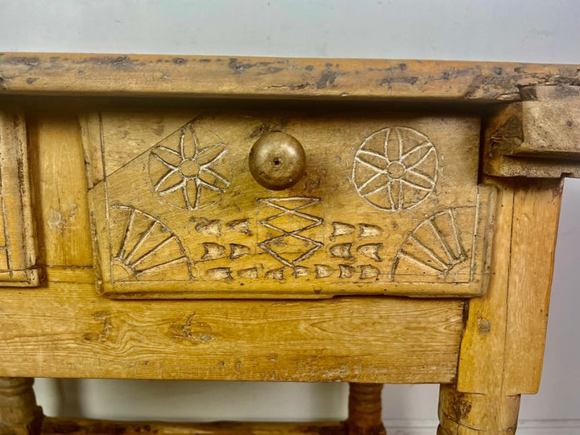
Q1. How far is the carved drawer front seen at 296,229 away from the round brass knob seen at 277,160 in inches?
A1. 4.1 inches

Q2. What is the distance between point 59,59 and point 482,276, measured point to point in inches?
A2. 19.5 inches

Q3. How far apart are point 358,340 and point 0,104 in real space, point to point in inches?
A3. 18.5 inches

Q4. So how far away from us is point 59,59 in this picture in inches?
A4. 22.1 inches

Q5. Need depth of the carved drawer front seen at 296,229 from the camera. In inches, please.
A5. 24.9 inches

Q6. Which one is closer up, point 358,340 or the round brass knob seen at 277,160?
A6. the round brass knob seen at 277,160

Q7. From this vantage point, how far off is point 482,276 in inches?
A7. 25.3 inches

